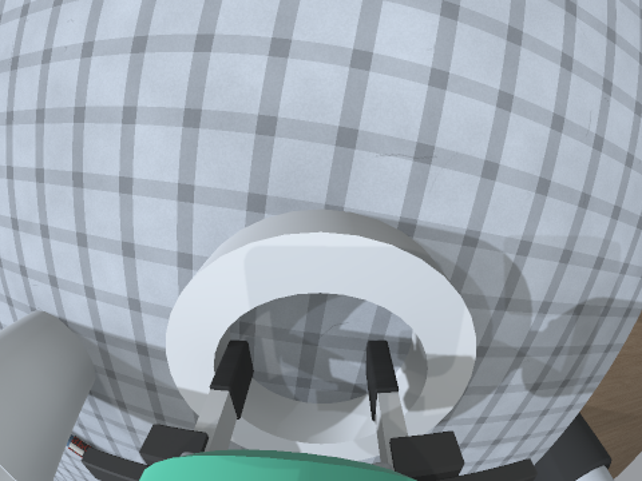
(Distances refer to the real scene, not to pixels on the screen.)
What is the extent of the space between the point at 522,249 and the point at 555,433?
6.93 inches

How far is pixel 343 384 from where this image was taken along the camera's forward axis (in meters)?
0.135

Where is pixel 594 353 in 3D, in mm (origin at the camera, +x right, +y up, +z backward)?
(163, -69, -134)

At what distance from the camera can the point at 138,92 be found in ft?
0.305

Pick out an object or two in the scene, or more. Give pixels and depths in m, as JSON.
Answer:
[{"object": "cup", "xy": [34, 388], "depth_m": 0.090}]

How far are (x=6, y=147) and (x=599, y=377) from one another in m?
0.368

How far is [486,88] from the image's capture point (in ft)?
0.299

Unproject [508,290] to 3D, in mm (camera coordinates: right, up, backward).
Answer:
(79, -21, -118)

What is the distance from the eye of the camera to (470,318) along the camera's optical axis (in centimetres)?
9.4

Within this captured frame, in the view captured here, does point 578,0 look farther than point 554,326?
No

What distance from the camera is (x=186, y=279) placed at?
0.118m

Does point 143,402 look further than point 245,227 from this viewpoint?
Yes

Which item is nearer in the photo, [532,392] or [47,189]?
[47,189]

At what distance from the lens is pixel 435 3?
82mm

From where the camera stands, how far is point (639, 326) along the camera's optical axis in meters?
1.100

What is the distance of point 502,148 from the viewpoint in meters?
0.098

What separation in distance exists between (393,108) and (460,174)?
0.032 m

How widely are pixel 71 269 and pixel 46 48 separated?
3.93 inches
